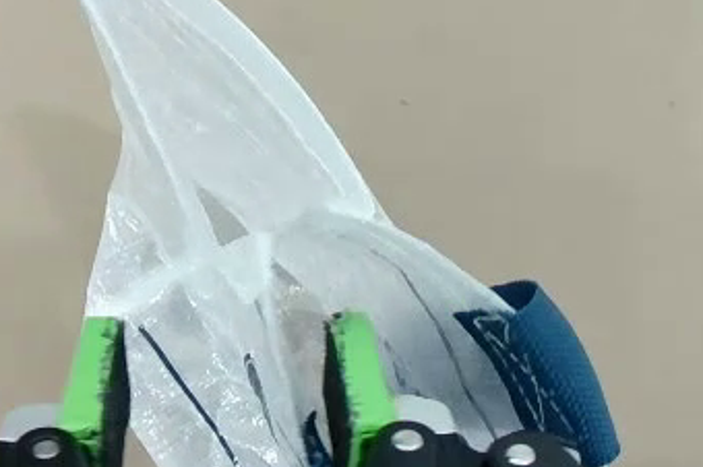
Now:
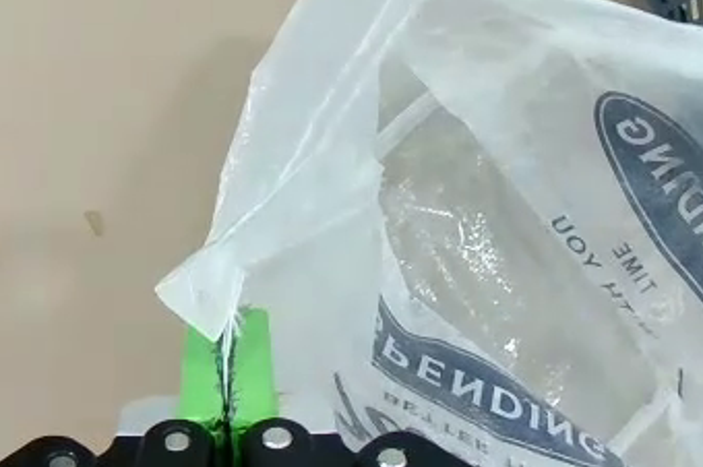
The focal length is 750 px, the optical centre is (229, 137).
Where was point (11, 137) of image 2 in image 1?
out of view
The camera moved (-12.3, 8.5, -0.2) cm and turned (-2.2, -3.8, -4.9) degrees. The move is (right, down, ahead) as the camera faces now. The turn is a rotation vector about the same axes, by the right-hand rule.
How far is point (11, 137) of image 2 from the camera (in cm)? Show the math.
Match in image 1: out of view, so can't triangulate
Depth ≈ 36.1 cm
